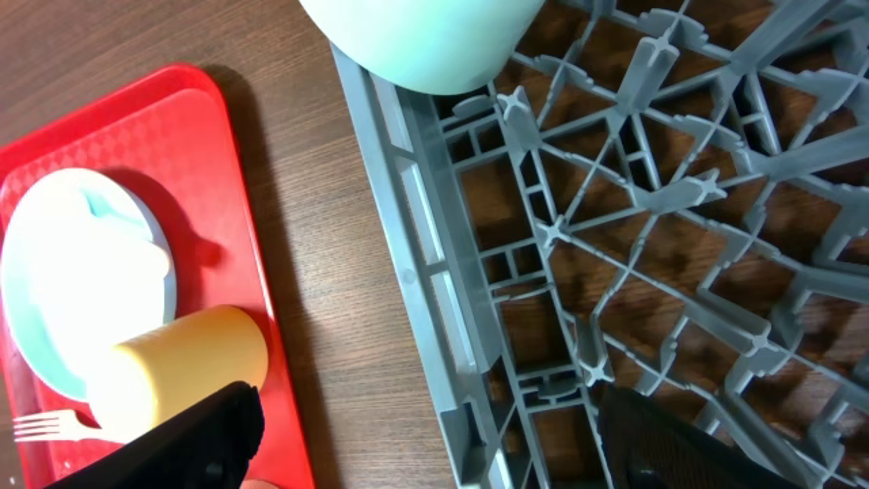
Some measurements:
For the fingers to line up with the yellow cup, the hand should shift 15.2 cm left.
For the fingers to line up with the red tray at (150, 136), the hand should shift 22.0 cm left.
The estimated depth of the red tray from the camera is 34.0 cm.
The distance from the camera to the yellow cup is 24.5 cm.
Relative to where the jaws point in the wrist view, the red tray is 0.6 cm up.
